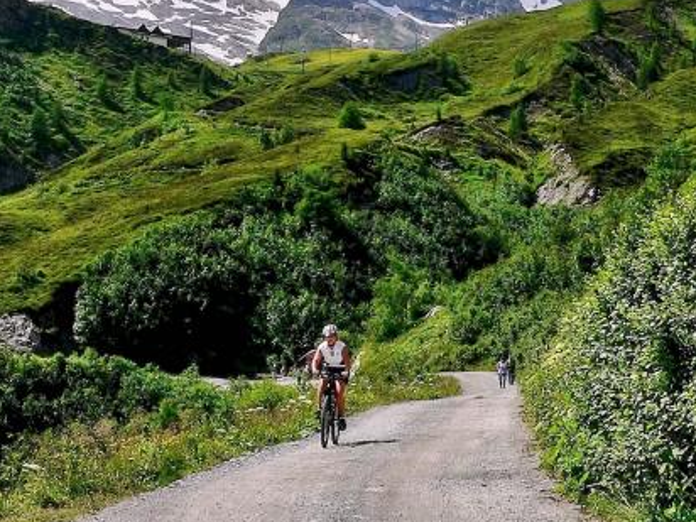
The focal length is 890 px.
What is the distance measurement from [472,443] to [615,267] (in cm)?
821

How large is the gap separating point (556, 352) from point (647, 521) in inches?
503

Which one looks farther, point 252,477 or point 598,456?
point 252,477

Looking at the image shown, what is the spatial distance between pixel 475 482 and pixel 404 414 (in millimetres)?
13836

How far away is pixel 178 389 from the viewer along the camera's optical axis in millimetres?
56037

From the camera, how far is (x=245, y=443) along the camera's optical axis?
22339 millimetres

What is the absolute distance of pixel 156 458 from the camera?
1821 cm

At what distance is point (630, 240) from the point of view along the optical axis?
15.1 m

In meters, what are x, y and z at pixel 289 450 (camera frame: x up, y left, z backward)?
(-4.52, 1.38, -21.36)

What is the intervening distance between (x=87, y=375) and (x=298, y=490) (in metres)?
43.4

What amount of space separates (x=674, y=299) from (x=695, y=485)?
7.64 ft

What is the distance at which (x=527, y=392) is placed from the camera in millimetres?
31866

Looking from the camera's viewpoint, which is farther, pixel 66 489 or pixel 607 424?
pixel 66 489

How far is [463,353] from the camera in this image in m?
75.8

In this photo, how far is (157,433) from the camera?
26595mm

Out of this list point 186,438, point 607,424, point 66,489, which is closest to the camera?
point 607,424

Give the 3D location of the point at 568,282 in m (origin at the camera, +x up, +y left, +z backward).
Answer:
(-1.87, -18.64, -74.18)

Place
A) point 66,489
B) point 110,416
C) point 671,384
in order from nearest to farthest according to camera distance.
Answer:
point 671,384 < point 66,489 < point 110,416

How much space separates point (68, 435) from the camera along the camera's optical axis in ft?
105

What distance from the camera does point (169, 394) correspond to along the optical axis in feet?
179

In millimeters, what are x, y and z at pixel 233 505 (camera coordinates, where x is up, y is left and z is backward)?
(-3844, 1779, -14069)

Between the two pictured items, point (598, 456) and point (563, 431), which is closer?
point (598, 456)

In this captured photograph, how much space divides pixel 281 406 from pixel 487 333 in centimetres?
4684
